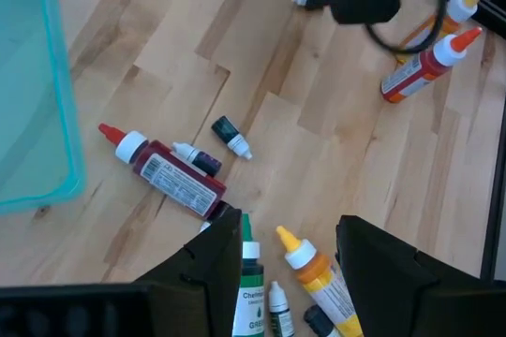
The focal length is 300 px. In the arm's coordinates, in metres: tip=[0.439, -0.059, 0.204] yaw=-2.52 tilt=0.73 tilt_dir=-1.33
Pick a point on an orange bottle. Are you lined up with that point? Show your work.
Orange bottle: pixel (312, 279)
Going straight down, the gripper lands at: (212, 252)
Error right in the picture ≈ 0.085 m
Error up in the picture ≈ -0.023 m
Picture right, in the arm's axes = (cos(yaw), sin(yaw)) = (cos(-2.52), sin(-2.52)) = (-0.813, -0.582)
Picture up, in the arm's axes = (-sin(yaw), cos(yaw)) = (0.582, -0.813)
Move = error right · picture right + error up · picture up = 0.085 · (-0.813, -0.582) + (-0.023) · (0.582, -0.813) = (-0.082, -0.031) m
New position = tip + move = (0.439, -0.059) + (-0.082, -0.031) = (0.357, -0.090) m
Length of the move = √((-0.082)² + (-0.031)²) = 0.088 m
Lined up (within 0.02 m)? 0.088 ≥ 0.02, so no
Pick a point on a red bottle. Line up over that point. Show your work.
Red bottle: pixel (166, 173)
Going straight down, the gripper lands at: (212, 252)
Error right in the picture ≈ -0.048 m
Error up in the picture ≈ 0.060 m
Picture right, in the arm's axes = (cos(yaw), sin(yaw)) = (cos(-2.52), sin(-2.52)) = (-0.813, -0.582)
Picture up, in the arm's axes = (-sin(yaw), cos(yaw)) = (0.582, -0.813)
Move = error right · picture right + error up · picture up = -0.048 · (-0.813, -0.582) + 0.060 · (0.582, -0.813) = (0.074, -0.021) m
New position = tip + move = (0.439, -0.059) + (0.074, -0.021) = (0.513, -0.080) m
Length of the move = √(0.074² + (-0.021)²) = 0.077 m
Lined up already (within 0.02 m)? 0.077 ≥ 0.02, so no
